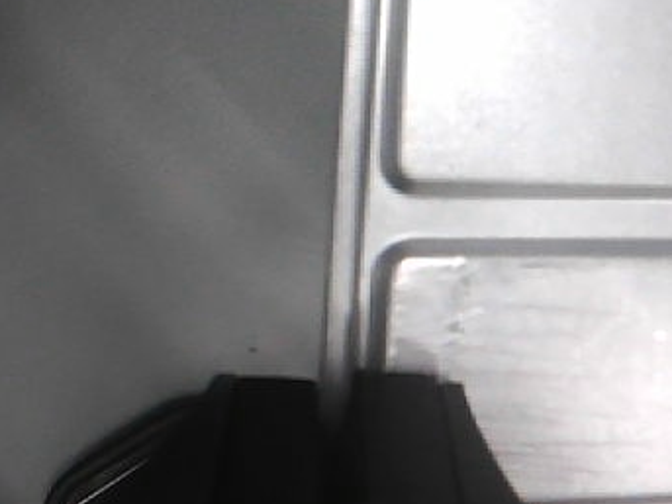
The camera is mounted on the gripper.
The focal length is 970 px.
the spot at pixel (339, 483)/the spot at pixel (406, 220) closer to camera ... spot at pixel (339, 483)
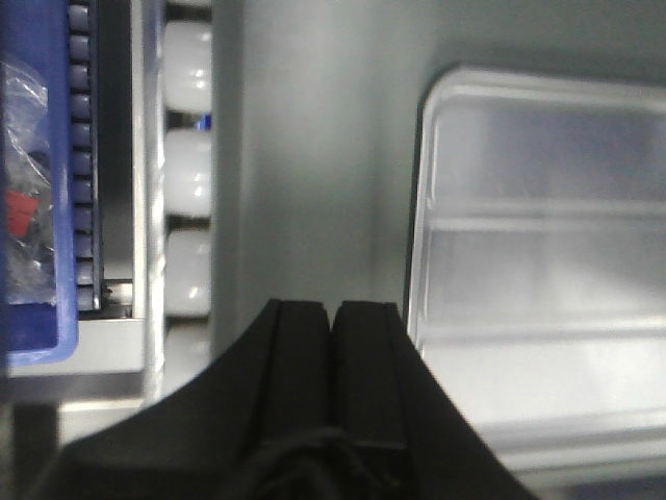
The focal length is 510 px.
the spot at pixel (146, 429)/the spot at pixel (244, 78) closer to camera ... spot at pixel (146, 429)
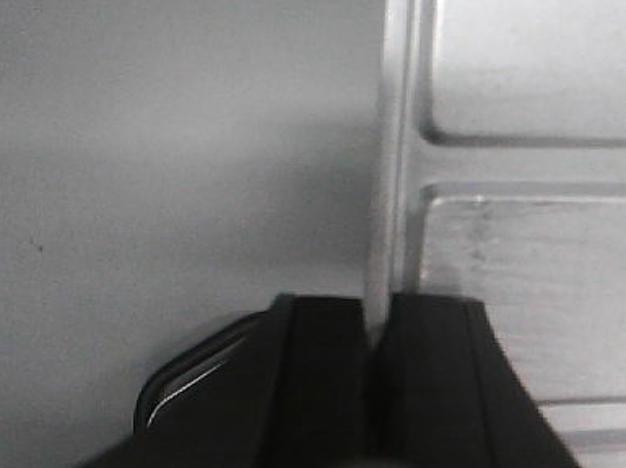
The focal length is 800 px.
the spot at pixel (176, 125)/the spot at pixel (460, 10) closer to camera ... spot at pixel (460, 10)
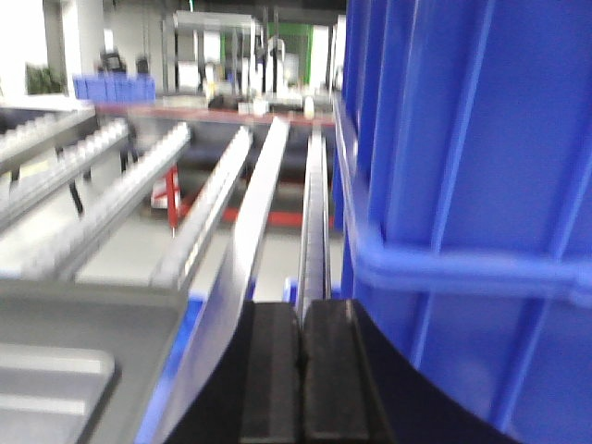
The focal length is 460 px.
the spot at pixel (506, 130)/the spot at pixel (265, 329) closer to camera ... spot at pixel (265, 329)
